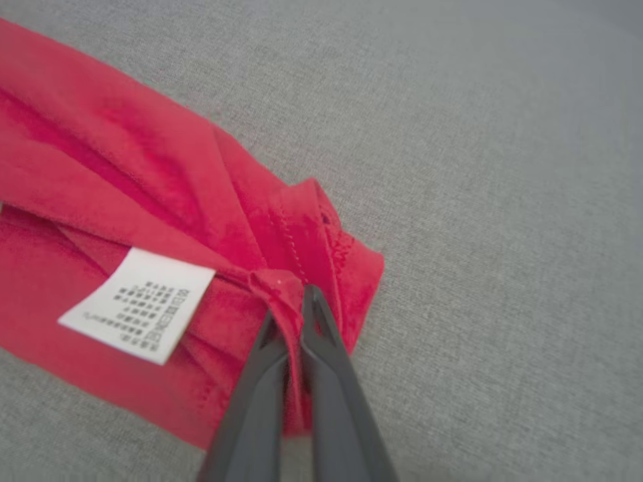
What's the camera depth reading for pixel (497,379)? I need it in m.
=> Approximately 0.124 metres
What's the camera depth reading for pixel (484,250)? I need it in m.
=> Approximately 0.142 metres
What's the camera depth reading for pixel (366,202)? I need it in m.
=> Approximately 0.141 metres
What's the camera depth reading for pixel (84,364)? I need it in m.
=> Approximately 0.099 metres
What's the camera depth reading for pixel (344,192)? I need it in m.
=> Approximately 0.140 metres
What's the camera depth reading for pixel (351,258)? I need it in m.
=> Approximately 0.115 metres
